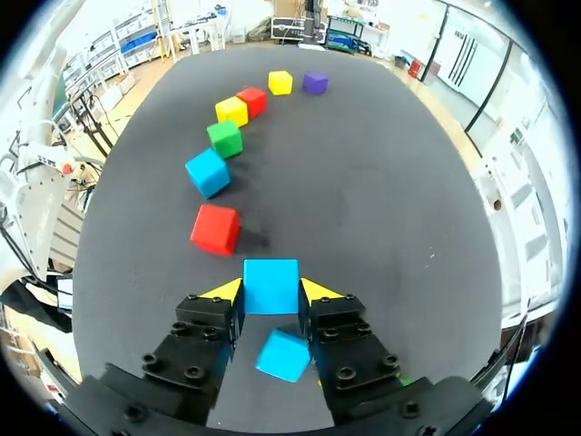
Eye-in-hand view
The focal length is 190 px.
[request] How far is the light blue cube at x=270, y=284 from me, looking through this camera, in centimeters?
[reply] 10.1 centimeters
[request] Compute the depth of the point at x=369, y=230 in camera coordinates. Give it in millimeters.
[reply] 175 millimeters
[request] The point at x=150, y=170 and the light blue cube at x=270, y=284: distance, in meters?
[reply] 0.205 meters
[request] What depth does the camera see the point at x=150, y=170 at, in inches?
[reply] 7.8 inches
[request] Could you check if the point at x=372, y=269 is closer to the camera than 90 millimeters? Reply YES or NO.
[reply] NO
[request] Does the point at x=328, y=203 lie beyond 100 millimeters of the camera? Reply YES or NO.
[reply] YES
